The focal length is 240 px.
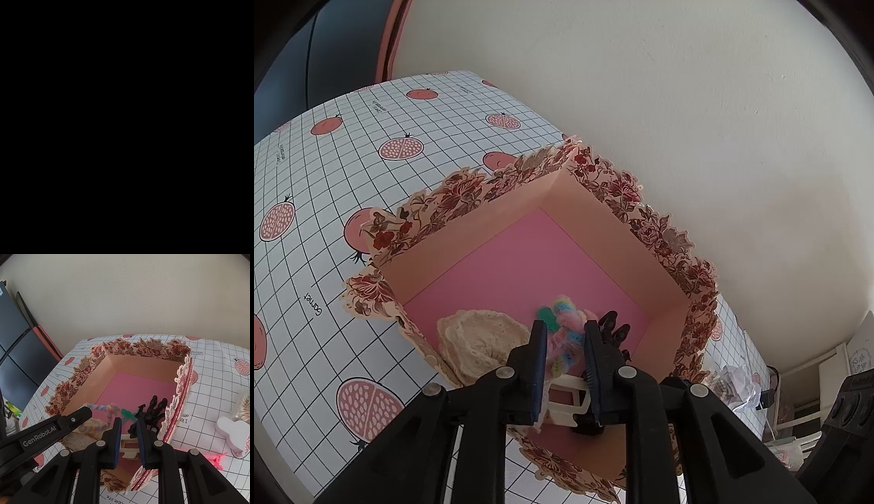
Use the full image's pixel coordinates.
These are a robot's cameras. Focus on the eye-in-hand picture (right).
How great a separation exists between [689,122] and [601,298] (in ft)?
1.299

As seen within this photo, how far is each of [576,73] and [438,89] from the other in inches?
12.51

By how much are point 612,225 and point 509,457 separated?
26.5cm

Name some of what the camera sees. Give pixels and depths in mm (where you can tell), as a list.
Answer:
- floral-edged paper box (602, 182): 244 mm
- cream lace doily (483, 342)

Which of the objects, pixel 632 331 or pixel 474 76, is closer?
pixel 632 331

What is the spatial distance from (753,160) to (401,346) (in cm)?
61.3

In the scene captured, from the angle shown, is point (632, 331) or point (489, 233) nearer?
point (489, 233)

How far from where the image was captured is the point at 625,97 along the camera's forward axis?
402 millimetres

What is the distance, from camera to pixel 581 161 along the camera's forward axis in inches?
9.54

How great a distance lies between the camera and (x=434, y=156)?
0.901ft

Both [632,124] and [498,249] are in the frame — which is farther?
[632,124]

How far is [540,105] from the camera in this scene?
513 millimetres

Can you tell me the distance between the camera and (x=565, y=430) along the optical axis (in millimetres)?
188

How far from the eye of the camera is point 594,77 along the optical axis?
16.00 inches

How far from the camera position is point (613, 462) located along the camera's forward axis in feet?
0.459

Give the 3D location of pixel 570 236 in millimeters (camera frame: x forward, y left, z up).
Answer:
(311, -10, 39)

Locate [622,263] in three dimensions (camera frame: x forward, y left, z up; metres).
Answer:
(0.288, -0.074, 0.004)

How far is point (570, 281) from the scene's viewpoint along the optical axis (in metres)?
0.277
